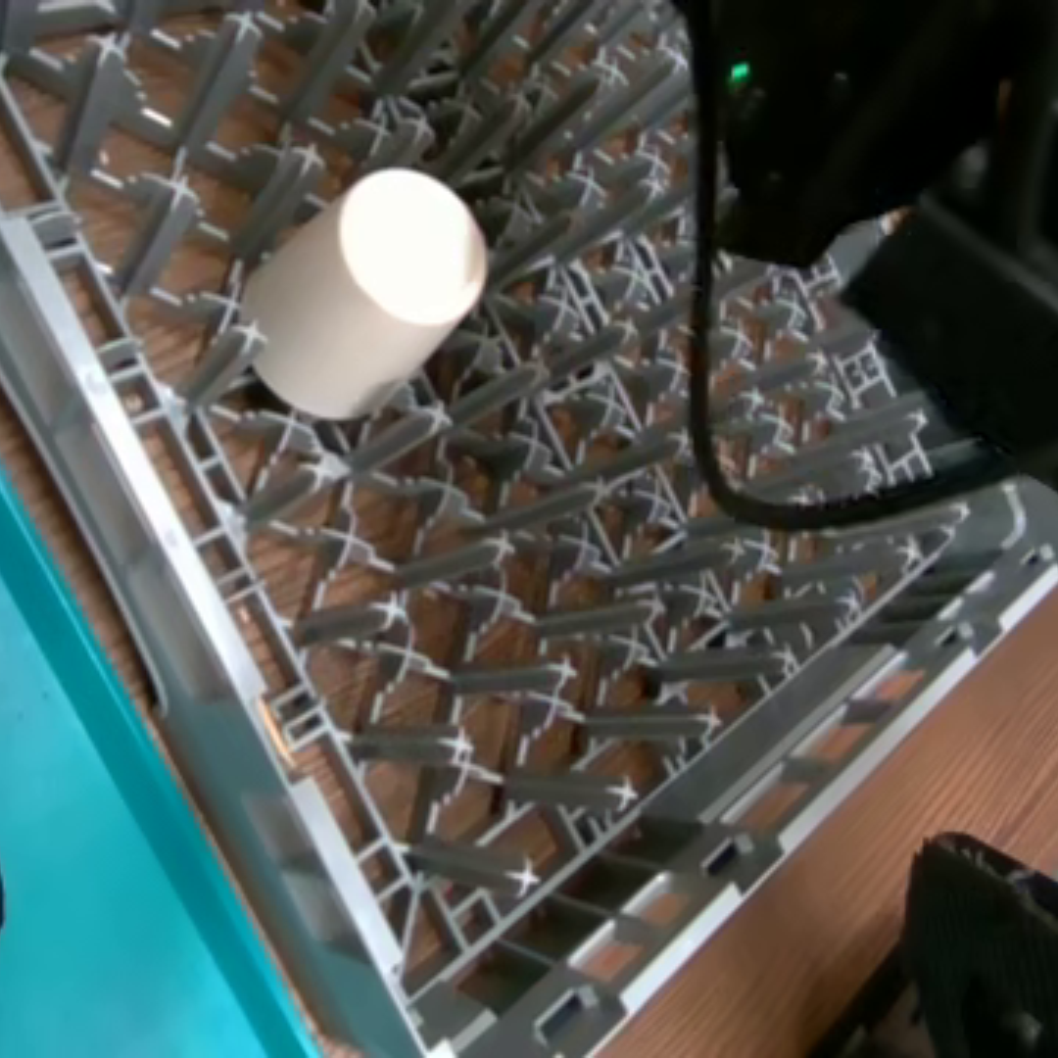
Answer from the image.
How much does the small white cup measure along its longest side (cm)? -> 10.1 centimetres
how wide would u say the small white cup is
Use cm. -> 6.1 centimetres
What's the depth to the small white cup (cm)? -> 31.6 centimetres
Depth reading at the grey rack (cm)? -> 39.7 centimetres
